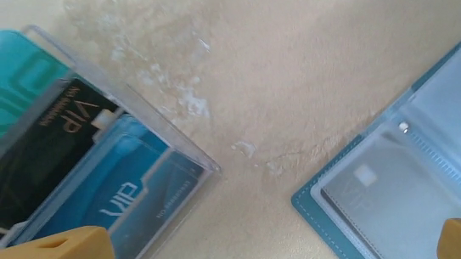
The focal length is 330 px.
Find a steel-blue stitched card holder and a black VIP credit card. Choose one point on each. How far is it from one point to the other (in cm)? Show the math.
Steel-blue stitched card holder: pixel (455, 149), depth ≈ 18.9 cm
Black VIP credit card: pixel (35, 164), depth ≈ 16.6 cm
Offset in the image plane ≈ 22.6 cm
Depth offset = 18.9 - 16.6 = 2.3 cm
Total distance = sqrt(offset in the image plane^2 + depth offset^2) = sqrt(22.6^2 + 2.3^2) = 22.7 cm
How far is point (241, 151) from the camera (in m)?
0.210
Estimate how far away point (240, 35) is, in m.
0.228
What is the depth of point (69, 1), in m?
0.251
